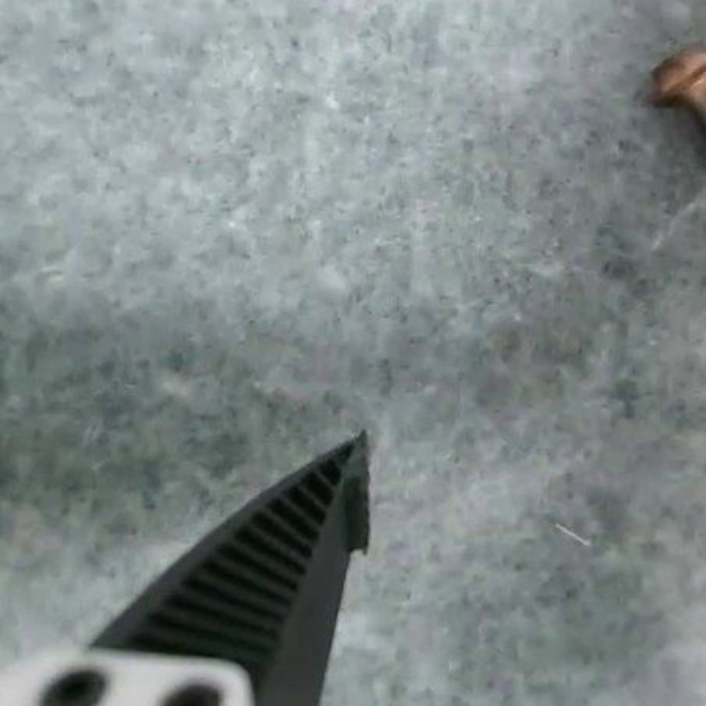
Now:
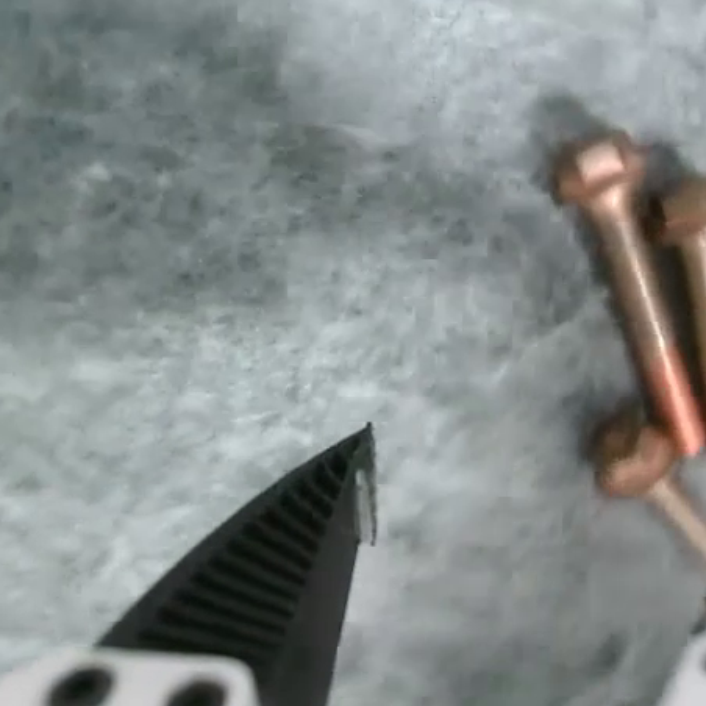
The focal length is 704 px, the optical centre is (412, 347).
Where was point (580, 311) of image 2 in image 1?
[702, 189]
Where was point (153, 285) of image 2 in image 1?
[367, 207]
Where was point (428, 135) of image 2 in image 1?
[548, 75]
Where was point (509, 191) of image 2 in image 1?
[619, 107]
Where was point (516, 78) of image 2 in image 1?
[599, 31]
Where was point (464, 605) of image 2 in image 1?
[689, 462]
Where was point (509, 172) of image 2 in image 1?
[615, 94]
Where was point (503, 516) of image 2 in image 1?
[696, 372]
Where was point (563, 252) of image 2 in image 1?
[673, 146]
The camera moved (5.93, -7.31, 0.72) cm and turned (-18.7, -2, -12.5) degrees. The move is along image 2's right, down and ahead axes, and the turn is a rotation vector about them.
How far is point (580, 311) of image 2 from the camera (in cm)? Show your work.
In image 1: (702, 189)
Lens distortion: small
With the camera's turn undone = (702, 189) rotated by (18.7, 2, 12.5) degrees = (828, 0)
Disparity in y = 0 - 311 = -311 px
Pixels from centre = 0 - 347 = -347 px
Depth = (focal length * move down - pixels from centre * move ahead) / disparity = (704 * (-7.31) - (-347) * 0.72) / (-311) = (-5146.24 - (-249.84)) / (-311) = -4896.4 / (-311) = 15.7 cm
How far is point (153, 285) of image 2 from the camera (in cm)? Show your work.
In image 1: (367, 207)
Lens distortion: small
With the camera's turn undone = (367, 207) rotated by (18.7, 2, 12.5) degrees = (450, -61)
Disparity in y = -61 - 285 = -346 px
Pixels from centre = -61 - 347 = -408 px
Depth = (focal length * move down - pixels from centre * move ahead) / disparity = (704 * (-7.31) - (-408) * 0.72) / (-346) = (-5146.24 - (-293.76)) / (-346) = -4852.48 / (-346) = 14.0 cm
